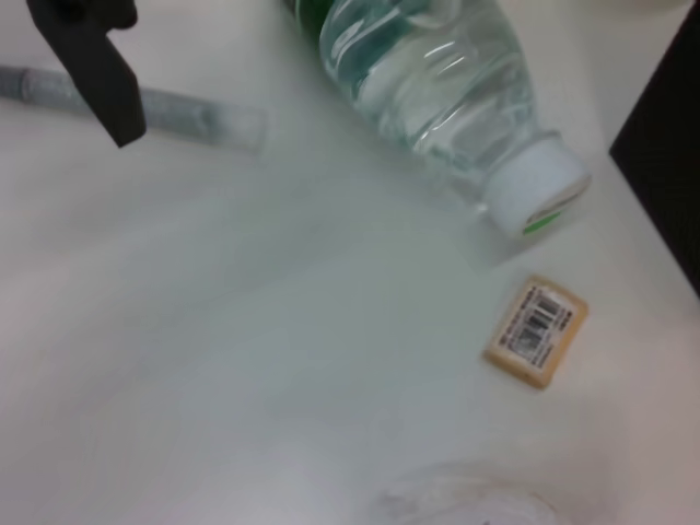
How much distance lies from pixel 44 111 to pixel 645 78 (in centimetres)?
24.3

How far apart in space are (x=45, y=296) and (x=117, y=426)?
5.7 centimetres

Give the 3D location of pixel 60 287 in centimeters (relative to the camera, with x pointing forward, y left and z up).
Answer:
(24.5, 10.9, -0.8)

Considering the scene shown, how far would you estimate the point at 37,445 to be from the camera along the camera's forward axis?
0.739ft

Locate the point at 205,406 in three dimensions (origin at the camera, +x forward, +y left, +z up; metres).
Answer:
(0.228, 0.052, -0.049)

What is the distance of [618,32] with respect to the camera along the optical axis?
0.275m

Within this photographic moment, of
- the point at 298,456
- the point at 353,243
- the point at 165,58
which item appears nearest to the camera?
the point at 298,456

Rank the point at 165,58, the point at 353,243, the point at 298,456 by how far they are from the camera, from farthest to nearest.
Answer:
the point at 165,58 > the point at 353,243 > the point at 298,456

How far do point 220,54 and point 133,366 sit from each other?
0.438 ft

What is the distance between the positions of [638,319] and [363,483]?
11.0 centimetres

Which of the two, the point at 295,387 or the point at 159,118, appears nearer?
the point at 295,387

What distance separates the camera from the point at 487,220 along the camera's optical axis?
24.8cm

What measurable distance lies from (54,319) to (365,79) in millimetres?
140

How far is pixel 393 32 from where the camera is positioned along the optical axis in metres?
0.218

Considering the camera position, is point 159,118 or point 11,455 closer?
point 11,455

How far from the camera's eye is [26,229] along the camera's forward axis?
25.4 cm

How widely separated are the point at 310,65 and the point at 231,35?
3.7 centimetres

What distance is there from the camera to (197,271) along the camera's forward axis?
0.245 m

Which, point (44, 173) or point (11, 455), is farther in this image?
point (44, 173)

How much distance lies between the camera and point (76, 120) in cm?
27.0

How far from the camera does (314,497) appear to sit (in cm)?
21.6

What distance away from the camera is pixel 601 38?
27.4cm

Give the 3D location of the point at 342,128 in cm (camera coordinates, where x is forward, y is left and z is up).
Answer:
(26.4, 0.6, 5.4)
